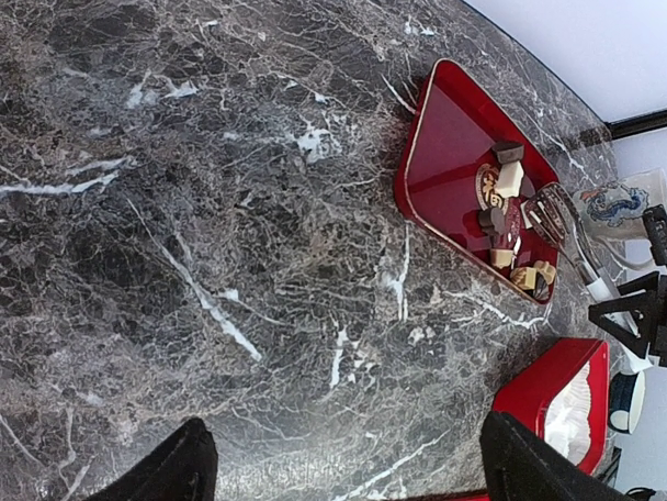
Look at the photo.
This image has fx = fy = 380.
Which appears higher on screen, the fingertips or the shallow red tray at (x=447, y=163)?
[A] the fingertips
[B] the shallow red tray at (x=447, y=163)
[B]
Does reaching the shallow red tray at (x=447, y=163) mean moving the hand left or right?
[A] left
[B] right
[B]
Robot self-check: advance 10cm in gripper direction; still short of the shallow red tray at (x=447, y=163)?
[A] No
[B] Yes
[B]
